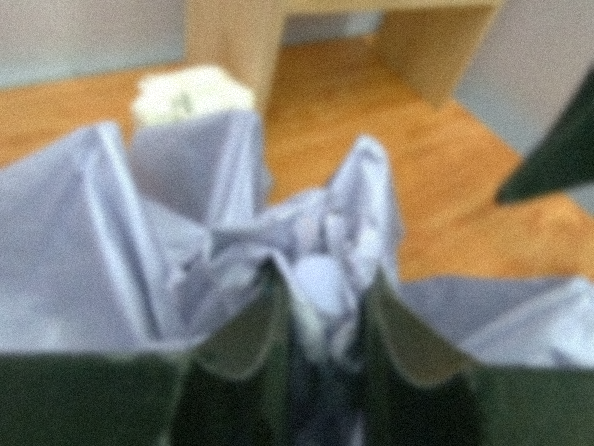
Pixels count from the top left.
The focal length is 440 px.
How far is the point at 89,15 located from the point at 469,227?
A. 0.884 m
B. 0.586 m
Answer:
B
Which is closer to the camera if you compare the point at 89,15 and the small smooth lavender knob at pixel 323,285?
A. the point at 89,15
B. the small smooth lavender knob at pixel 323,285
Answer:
B
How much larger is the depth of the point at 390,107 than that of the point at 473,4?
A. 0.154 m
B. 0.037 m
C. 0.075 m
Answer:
A
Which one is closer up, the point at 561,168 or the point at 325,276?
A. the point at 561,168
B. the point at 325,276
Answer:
B
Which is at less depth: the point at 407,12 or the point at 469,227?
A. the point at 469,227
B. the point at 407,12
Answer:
A
